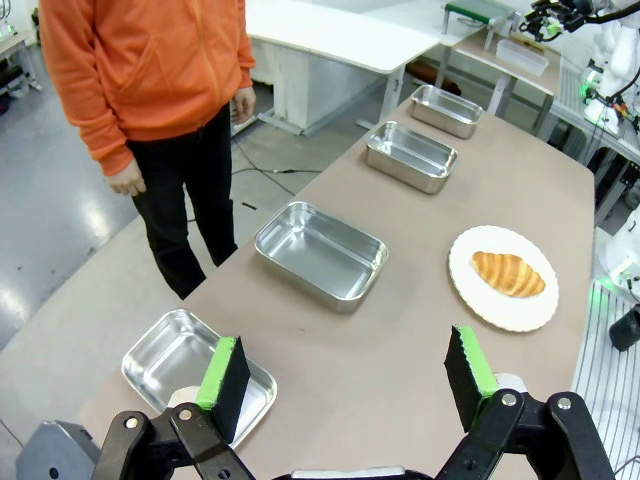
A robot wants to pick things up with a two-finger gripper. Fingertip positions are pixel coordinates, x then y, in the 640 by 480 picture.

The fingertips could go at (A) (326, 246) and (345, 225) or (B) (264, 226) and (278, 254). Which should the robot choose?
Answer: A

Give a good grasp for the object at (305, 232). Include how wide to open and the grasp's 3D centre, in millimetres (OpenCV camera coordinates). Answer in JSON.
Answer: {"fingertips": [[354, 279], [382, 296]], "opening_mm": 50, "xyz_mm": [73, 64, 541]}

